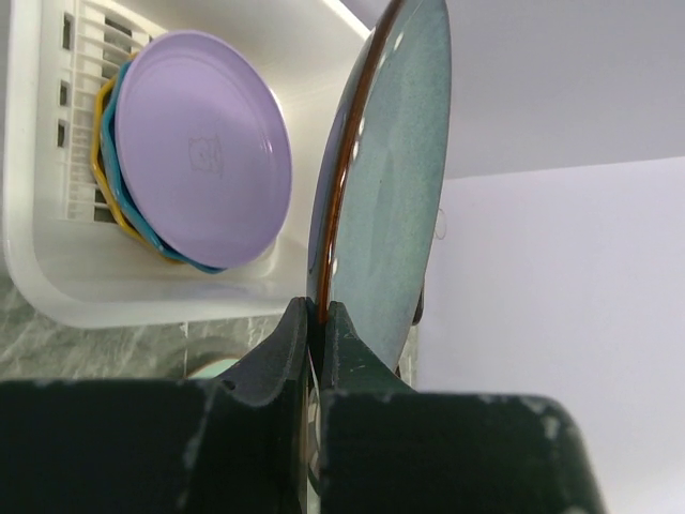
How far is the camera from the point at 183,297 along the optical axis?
25.5cm

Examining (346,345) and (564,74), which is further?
(564,74)

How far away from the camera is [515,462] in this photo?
0.03 metres

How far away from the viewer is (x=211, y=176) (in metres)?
0.38

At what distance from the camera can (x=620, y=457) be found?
760mm

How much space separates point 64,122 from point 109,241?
98 mm

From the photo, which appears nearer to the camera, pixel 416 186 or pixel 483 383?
pixel 416 186

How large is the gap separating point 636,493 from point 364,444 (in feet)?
3.21

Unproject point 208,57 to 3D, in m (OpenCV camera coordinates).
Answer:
(-0.116, -0.176, 0.362)

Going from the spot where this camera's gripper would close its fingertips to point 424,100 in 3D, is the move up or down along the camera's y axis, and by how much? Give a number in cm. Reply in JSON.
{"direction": "up", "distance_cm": 9.3}

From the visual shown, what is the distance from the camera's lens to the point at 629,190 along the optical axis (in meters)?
0.76

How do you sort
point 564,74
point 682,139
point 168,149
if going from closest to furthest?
point 168,149 → point 564,74 → point 682,139

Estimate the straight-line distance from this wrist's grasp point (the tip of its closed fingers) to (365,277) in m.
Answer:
0.04

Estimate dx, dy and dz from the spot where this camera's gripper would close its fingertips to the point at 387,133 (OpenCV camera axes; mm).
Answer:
(26, -71, 26)

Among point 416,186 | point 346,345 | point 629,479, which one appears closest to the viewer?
point 346,345

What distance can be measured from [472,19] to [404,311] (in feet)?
1.07

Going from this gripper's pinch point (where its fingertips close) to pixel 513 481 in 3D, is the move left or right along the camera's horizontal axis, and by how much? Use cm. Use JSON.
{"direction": "right", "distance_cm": 1.8}

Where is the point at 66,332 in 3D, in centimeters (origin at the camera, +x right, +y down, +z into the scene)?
(-23.0, 6.1, 34.8)

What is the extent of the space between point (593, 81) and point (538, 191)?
14.10 inches

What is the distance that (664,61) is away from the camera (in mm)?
456

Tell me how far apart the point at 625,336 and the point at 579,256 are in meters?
0.17

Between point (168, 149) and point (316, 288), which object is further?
point (168, 149)

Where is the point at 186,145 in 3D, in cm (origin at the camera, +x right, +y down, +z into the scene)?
(-13.4, -10.0, 36.3)

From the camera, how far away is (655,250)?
74.0cm

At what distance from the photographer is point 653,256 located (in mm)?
742

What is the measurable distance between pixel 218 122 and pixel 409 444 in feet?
1.33

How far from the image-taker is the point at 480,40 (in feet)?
1.45
